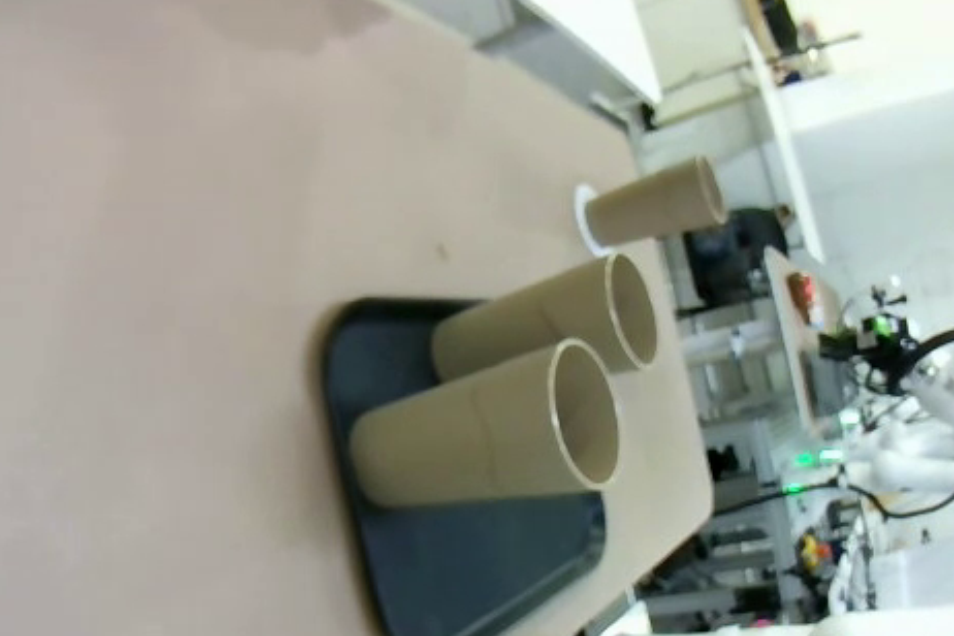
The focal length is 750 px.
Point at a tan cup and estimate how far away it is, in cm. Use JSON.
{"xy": [525, 426], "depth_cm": 39.2}
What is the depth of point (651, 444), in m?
0.932
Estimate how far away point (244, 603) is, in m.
0.375
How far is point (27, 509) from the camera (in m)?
0.275
